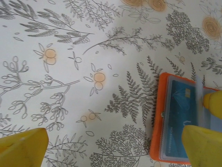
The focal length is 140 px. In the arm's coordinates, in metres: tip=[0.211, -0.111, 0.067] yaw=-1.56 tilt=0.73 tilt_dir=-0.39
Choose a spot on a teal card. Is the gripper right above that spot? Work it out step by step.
Teal card: pixel (180, 104)
Going straight down, the gripper lands at: (98, 126)
Error right in the picture ≈ 0.098 m
Error up in the picture ≈ 0.022 m
Picture right, in the arm's axes = (cos(yaw), sin(yaw)) = (cos(-1.56), sin(-1.56)) = (0.011, -1.000)
Picture up, in the arm's axes = (-sin(yaw), cos(yaw)) = (1.000, 0.011)
Move = error right × picture right + error up × picture up = 0.098 × (0.011, -1.000) + 0.022 × (1.000, 0.011) = (0.023, -0.098) m
Goal = tip + move = (0.211, -0.111) + (0.023, -0.098) = (0.234, -0.209) m
Distance to move = √(0.023² + (-0.098)²) = 0.101 m
Lined up (within 0.02 m)? 0.101 ≥ 0.02, so no
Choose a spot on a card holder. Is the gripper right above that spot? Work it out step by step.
Card holder: pixel (173, 118)
Going straight down, the gripper lands at: (98, 126)
Error right in the picture ≈ 0.086 m
Error up in the picture ≈ 0.005 m
Picture right, in the arm's axes = (cos(yaw), sin(yaw)) = (cos(-1.56), sin(-1.56)) = (0.011, -1.000)
Picture up, in the arm's axes = (-sin(yaw), cos(yaw)) = (1.000, 0.011)
Move = error right × picture right + error up × picture up = 0.086 × (0.011, -1.000) + 0.005 × (1.000, 0.011) = (0.006, -0.086) m
Goal = tip + move = (0.211, -0.111) + (0.006, -0.086) = (0.217, -0.197) m
Distance to move = √(0.006² + (-0.086)²) = 0.086 m
Lined up (within 0.02 m)? 0.086 ≥ 0.02, so no
